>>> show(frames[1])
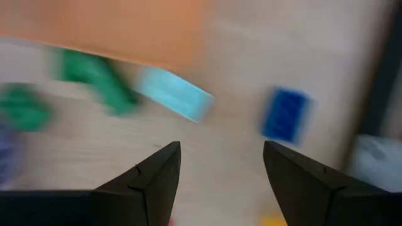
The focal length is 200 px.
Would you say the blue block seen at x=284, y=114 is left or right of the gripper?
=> right
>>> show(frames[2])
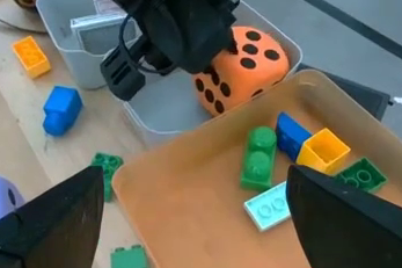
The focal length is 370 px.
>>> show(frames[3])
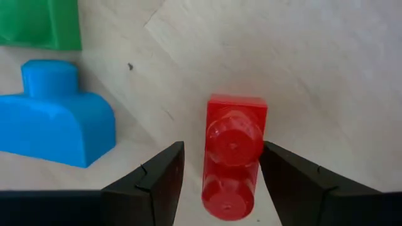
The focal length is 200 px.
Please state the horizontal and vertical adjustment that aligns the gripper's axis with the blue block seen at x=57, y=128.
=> left: 8.9 cm, then up: 1.1 cm
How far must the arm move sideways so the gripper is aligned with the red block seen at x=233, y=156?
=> right: 0.3 cm
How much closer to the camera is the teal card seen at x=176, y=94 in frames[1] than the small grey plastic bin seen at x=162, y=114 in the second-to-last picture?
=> 26.9 cm
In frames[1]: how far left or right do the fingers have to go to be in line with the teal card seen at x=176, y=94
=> left: 3.7 cm
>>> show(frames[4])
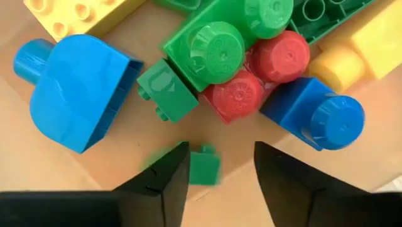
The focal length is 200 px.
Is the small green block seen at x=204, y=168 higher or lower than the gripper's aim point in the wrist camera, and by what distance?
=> down: 2.6 cm
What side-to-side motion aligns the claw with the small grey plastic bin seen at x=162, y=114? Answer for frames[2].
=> left: 0.5 cm
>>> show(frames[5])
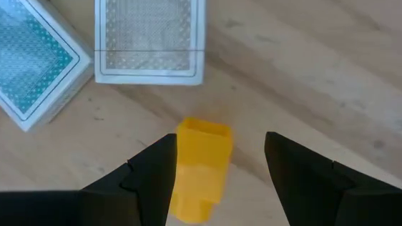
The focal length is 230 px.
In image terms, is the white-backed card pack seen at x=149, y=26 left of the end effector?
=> yes
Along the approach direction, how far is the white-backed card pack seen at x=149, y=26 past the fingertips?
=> 4.4 cm
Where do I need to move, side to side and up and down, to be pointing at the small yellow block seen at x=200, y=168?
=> left: 0.9 cm, then down: 2.3 cm
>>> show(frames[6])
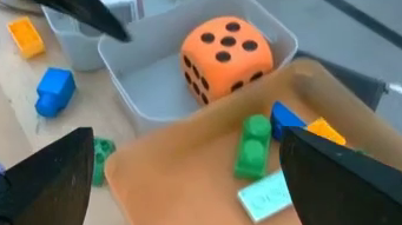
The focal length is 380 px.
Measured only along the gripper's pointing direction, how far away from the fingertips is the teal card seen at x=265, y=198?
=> 21.0 cm
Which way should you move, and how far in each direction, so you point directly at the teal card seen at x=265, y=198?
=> right: 10.4 cm, then down: 18.7 cm
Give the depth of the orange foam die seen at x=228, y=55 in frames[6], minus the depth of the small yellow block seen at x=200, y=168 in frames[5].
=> 28.2 cm
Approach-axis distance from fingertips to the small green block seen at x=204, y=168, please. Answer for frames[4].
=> 2.0 cm
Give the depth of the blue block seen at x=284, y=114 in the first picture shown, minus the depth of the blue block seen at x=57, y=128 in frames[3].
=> 9.0 cm
